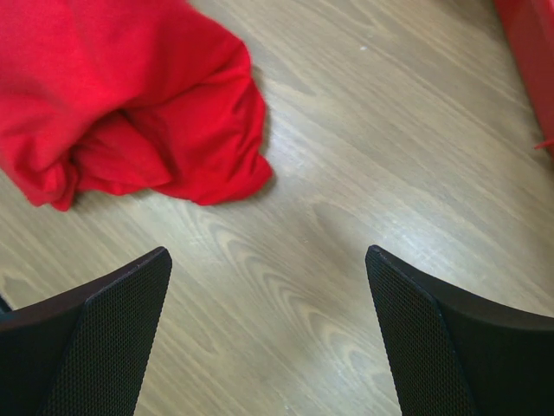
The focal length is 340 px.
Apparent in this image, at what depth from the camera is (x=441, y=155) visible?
0.836ft

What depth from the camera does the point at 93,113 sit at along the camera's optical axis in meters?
0.206

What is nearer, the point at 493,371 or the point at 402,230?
the point at 493,371

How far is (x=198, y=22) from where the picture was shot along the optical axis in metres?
0.223

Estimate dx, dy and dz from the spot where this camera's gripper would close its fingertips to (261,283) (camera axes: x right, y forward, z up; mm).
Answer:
(-8, 123, -39)

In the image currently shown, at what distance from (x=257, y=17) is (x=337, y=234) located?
0.635 ft

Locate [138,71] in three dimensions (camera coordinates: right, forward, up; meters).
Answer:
(-0.085, 0.203, 0.083)

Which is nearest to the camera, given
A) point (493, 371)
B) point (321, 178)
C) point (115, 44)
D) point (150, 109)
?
point (493, 371)

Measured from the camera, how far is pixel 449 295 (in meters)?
0.090

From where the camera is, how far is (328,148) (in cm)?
26.9

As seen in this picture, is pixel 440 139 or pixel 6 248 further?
pixel 6 248

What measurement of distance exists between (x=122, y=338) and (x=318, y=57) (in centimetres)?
24.9

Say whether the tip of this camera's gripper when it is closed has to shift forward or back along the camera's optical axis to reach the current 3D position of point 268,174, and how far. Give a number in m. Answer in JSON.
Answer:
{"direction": "forward", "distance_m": 0.114}

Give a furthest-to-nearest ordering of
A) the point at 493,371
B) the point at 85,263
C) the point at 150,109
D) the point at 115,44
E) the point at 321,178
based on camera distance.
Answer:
1. the point at 85,263
2. the point at 321,178
3. the point at 150,109
4. the point at 115,44
5. the point at 493,371

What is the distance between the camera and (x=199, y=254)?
0.282 metres

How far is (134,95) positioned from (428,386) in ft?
0.683

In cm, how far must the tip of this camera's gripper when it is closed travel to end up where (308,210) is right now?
12.5

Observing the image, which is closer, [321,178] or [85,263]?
[321,178]

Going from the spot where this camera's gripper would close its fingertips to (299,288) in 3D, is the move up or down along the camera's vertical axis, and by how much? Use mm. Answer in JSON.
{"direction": "down", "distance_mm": 42}

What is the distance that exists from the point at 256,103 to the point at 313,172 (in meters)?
0.071

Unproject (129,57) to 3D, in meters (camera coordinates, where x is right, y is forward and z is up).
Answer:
(-0.089, 0.199, 0.090)

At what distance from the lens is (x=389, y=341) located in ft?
0.391

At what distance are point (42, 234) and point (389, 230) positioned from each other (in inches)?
12.05

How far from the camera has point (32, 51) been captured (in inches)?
7.94

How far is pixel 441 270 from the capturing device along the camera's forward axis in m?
0.250

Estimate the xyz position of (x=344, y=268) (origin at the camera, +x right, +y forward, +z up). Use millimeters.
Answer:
(51, 262, -45)
